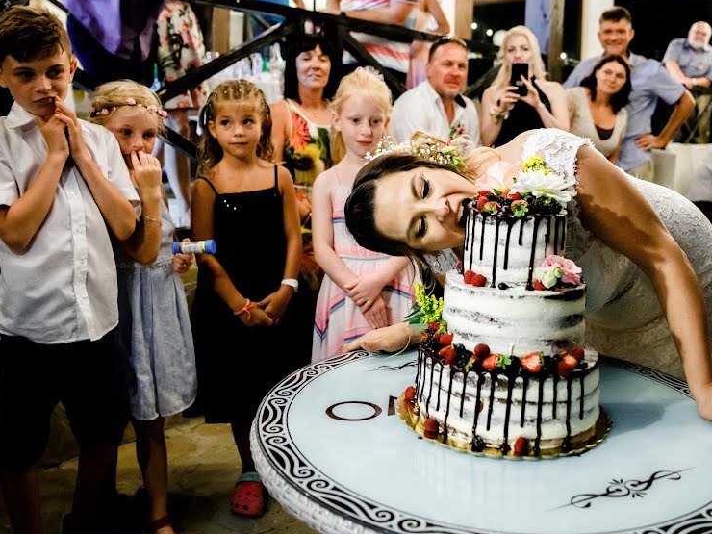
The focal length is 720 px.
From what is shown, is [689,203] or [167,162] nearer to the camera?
[689,203]

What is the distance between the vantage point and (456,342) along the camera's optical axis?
1525 mm

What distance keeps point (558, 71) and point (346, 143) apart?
3472mm

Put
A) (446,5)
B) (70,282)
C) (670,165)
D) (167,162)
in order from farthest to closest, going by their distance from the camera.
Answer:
(446,5)
(670,165)
(167,162)
(70,282)

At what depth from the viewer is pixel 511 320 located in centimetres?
143

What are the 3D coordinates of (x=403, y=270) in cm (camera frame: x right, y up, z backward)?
(19, -1, -281)

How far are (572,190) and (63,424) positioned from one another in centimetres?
260

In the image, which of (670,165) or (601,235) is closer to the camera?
(601,235)

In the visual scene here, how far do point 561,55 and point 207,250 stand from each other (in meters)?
4.41

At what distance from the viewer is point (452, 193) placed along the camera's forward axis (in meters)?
1.78

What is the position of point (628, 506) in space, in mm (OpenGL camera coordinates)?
(456, -401, -1203)

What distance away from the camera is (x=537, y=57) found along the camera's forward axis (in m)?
4.53

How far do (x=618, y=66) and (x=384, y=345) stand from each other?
12.2 ft

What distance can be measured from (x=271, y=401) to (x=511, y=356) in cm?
55

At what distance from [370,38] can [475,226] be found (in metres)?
3.34

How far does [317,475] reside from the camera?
4.26ft

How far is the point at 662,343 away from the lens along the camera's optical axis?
2.22 m

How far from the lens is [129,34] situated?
11.2ft

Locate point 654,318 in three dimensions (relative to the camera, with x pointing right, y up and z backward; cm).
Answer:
(91, -16, -219)

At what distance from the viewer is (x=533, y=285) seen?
4.81ft

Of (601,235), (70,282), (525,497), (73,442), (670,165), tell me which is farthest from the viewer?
(670,165)

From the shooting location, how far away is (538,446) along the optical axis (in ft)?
4.73

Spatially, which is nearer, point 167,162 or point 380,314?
point 380,314
